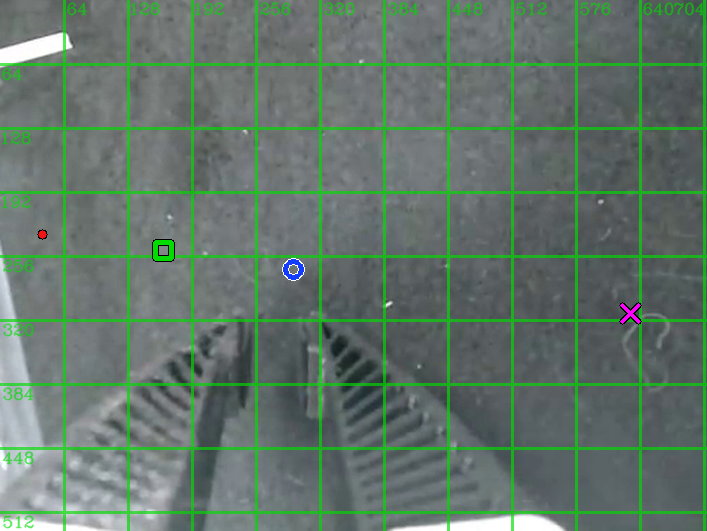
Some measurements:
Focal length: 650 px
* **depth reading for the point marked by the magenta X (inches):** 6.0
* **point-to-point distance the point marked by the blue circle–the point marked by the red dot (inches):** 2.4
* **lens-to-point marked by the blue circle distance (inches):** 6.0
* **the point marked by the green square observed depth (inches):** 6.1
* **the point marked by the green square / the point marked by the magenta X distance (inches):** 4.3
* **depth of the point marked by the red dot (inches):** 6.1
